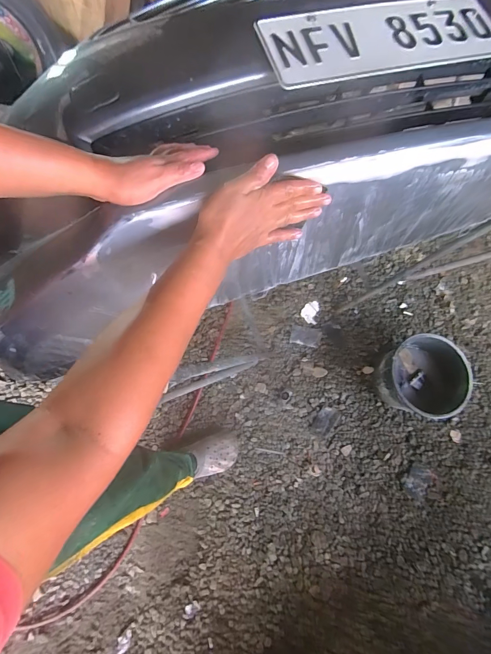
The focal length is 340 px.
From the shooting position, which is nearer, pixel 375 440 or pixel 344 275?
pixel 375 440

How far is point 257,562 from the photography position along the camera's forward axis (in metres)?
1.102

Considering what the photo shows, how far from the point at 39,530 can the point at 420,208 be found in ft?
2.119

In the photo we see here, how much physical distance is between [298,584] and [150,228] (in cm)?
120.3

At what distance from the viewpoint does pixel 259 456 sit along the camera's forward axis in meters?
1.189

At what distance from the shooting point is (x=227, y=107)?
0.525 metres

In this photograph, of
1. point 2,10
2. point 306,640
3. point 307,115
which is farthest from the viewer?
point 2,10

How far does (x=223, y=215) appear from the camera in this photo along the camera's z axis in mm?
388

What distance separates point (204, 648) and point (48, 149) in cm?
137.5

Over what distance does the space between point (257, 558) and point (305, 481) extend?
28.7 cm

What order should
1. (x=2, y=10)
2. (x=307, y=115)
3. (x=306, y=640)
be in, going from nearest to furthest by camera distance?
1. (x=307, y=115)
2. (x=306, y=640)
3. (x=2, y=10)

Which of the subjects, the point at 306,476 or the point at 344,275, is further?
the point at 344,275

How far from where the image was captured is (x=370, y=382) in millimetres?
1272

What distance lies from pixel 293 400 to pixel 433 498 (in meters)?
0.584

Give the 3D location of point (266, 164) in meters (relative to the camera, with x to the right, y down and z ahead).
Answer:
(0.024, -0.184, 0.383)

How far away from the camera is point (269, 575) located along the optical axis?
109.7 centimetres

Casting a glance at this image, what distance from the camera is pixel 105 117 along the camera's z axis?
504 millimetres

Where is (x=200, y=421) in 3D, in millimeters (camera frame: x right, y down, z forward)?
(-162, 340, 1214)

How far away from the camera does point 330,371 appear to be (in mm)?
1270

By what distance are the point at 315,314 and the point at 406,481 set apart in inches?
26.65

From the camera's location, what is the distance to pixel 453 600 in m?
1.086

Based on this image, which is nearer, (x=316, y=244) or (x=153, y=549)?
(x=316, y=244)

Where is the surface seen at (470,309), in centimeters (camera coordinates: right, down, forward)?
(91.9, -7.2, 137.8)
